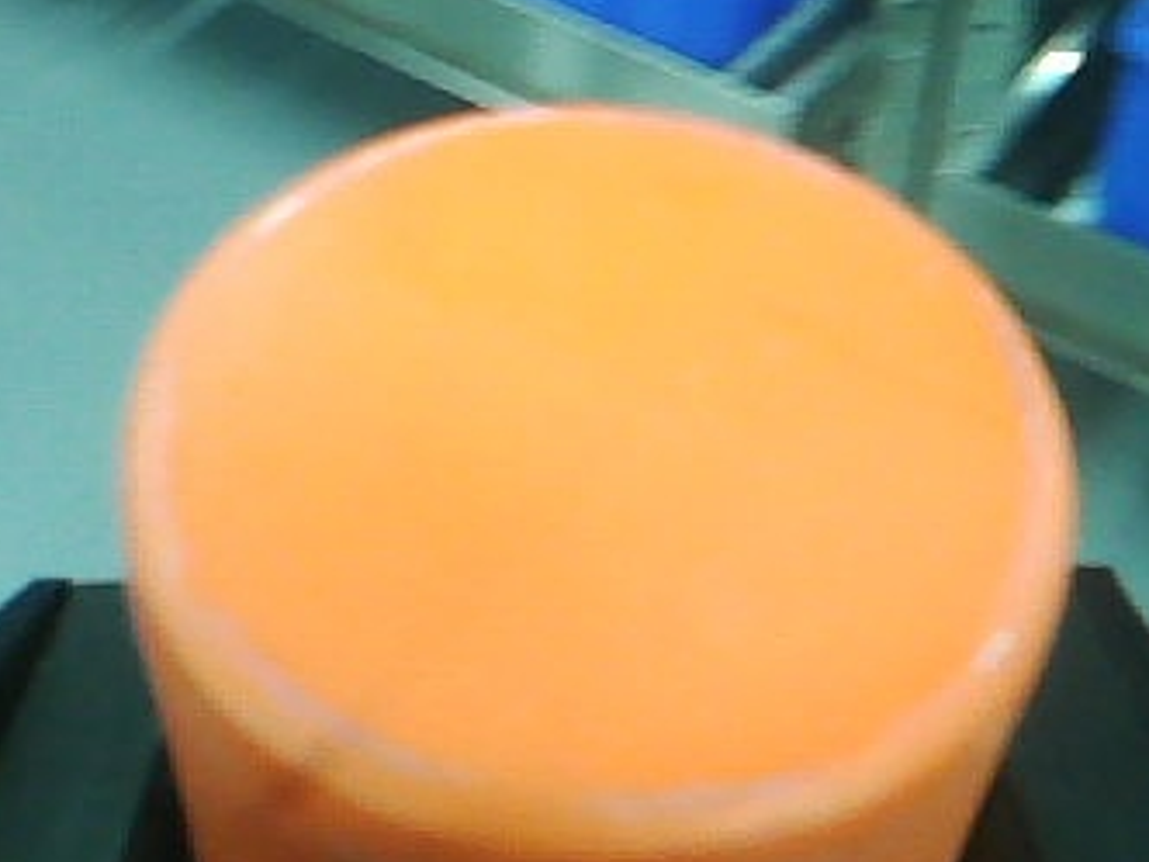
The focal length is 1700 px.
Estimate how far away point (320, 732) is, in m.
0.079
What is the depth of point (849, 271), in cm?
10.1
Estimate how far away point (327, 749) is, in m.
0.079
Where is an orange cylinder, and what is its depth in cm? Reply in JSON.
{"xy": [600, 552], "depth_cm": 8.8}
